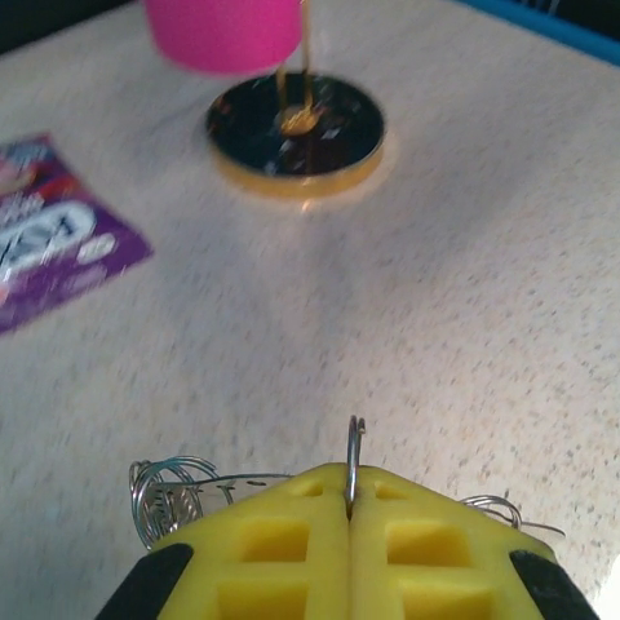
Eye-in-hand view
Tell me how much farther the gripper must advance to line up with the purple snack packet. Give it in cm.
24.7 centimeters.

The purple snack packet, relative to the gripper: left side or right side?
Left.

